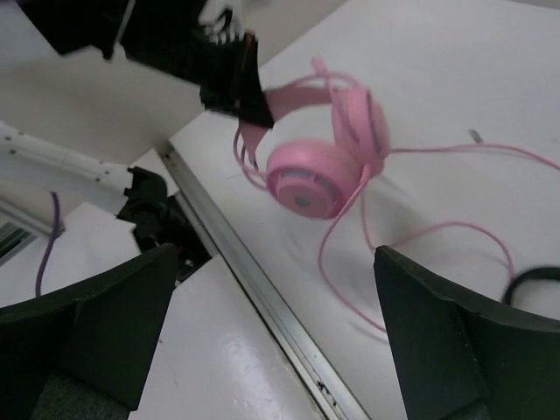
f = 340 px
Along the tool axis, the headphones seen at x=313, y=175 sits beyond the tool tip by sixteen centimetres.
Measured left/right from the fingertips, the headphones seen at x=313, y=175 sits three centimetres right.
